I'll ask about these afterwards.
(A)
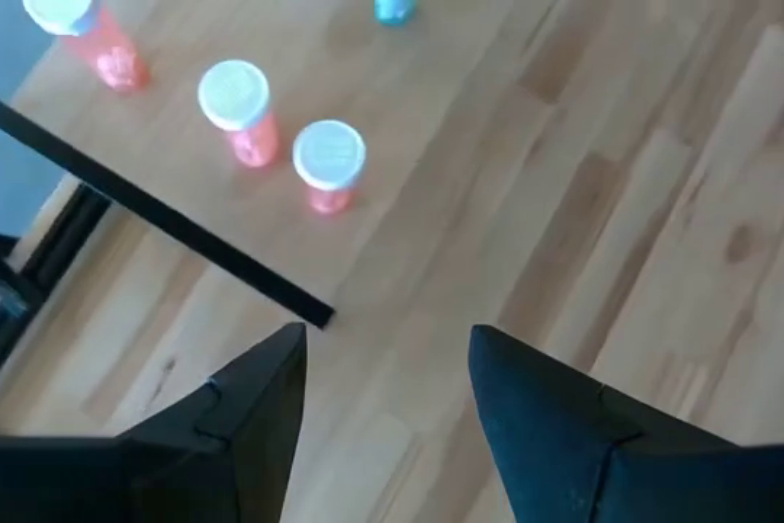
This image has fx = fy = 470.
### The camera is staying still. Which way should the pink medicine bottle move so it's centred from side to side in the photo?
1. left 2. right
2

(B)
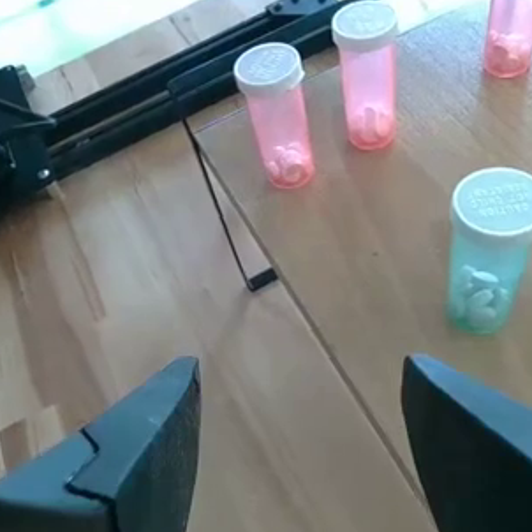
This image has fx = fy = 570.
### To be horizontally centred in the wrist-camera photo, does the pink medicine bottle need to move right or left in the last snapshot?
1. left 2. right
1

